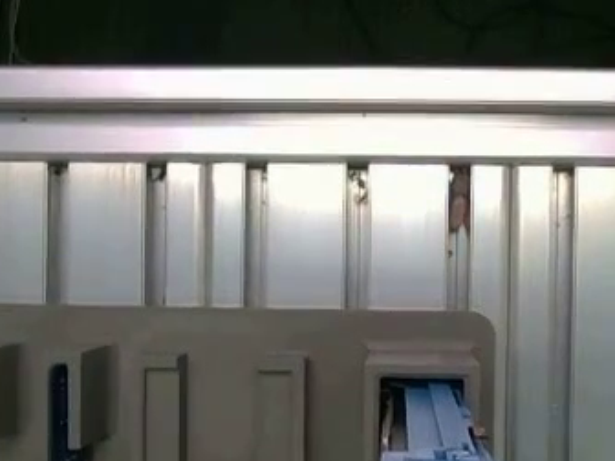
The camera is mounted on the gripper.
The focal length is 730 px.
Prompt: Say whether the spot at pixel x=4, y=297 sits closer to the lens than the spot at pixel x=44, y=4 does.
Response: Yes.

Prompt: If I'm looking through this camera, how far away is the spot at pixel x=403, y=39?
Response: 43.8 inches.

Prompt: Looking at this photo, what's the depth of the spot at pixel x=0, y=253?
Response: 12.0 inches.

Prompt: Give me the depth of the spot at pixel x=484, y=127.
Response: 11.0 inches.

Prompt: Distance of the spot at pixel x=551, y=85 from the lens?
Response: 10.8 inches.

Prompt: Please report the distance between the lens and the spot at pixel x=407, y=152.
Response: 11.1 inches.

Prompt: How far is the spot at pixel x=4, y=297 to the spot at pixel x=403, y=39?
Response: 35.8 inches.

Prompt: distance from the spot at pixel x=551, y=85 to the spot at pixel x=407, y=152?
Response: 2.4 inches.

